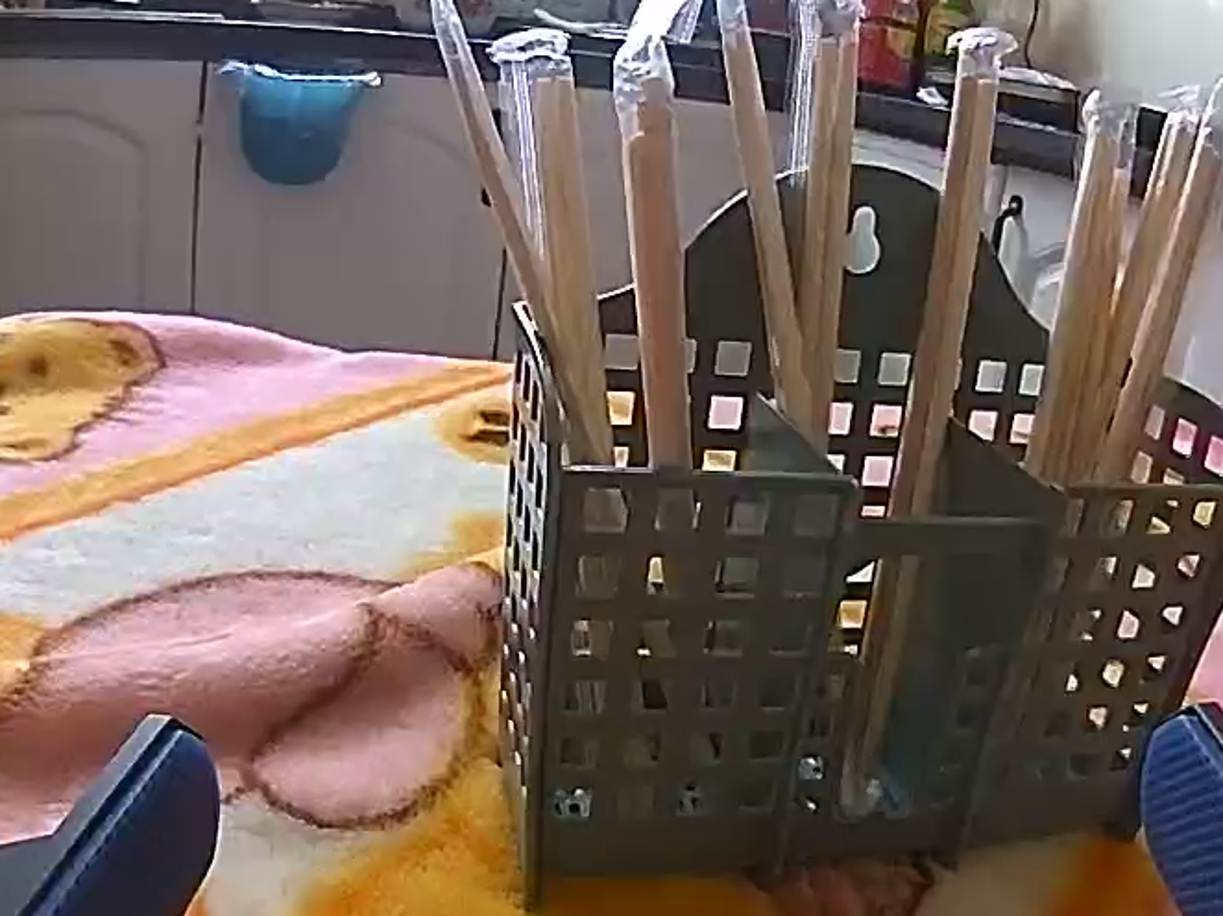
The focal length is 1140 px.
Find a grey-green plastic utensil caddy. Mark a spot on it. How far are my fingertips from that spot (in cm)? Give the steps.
Where the fingertips would meet: at (660, 723), depth ≈ 13.1 cm
Grey-green plastic utensil caddy: at (680, 619), depth ≈ 23.2 cm
Ahead = object depth - fingertip depth = 23.2 - 13.1 = 10.1 cm
Right of the fingertips ≈ 0.4 cm
Down from the fingertips ≈ 0.5 cm
Total distance = √(ahead² + right² + down²) = √(10.1² + 0.4² + 0.5²) = 10.1 cm
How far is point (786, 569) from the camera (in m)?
0.232
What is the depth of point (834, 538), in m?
0.231
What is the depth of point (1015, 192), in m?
1.207
